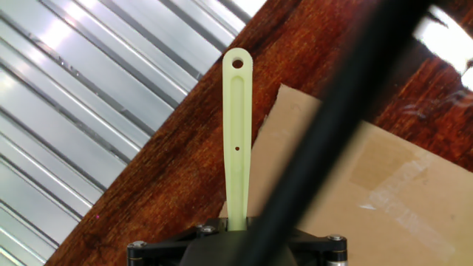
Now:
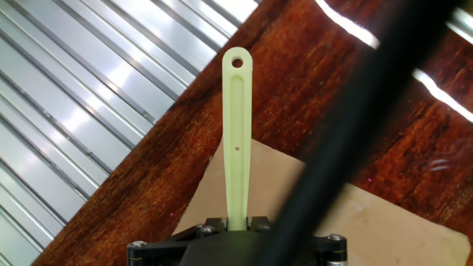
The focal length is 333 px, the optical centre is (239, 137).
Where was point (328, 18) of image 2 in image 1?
out of view
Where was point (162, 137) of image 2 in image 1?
[210, 93]
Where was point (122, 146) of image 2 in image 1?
[163, 103]
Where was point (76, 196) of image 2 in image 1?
[113, 158]
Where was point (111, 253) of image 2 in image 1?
[160, 219]
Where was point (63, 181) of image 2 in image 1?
[96, 143]
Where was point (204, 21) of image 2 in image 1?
out of view
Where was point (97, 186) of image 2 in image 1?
[137, 148]
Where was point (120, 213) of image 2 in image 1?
[167, 178]
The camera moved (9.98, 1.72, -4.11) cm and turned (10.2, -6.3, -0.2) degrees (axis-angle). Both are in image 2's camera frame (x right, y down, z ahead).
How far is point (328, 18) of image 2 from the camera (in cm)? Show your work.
Same point in image 1: out of view, so can't triangulate
Depth by eye ~ 40.5 cm
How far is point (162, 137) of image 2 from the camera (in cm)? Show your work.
Same point in image 1: (210, 93)
Lens distortion: small
With the camera's turn undone = (210, 93) rotated by (-10.2, 6.3, 0.2) degrees = (247, 153)
Parallax in x = 247 - 162 = 85 px
Pixels from centre = 247 - 239 = 8 px
Depth = (focal length * move right - pixels from centre * move ahead) / parallax = (333 * 9.98 - 8 * (-4.11)) / 85 = (3323.34 - (-32.88)) / 85 = 3356.22 / 85 = 39.5 cm
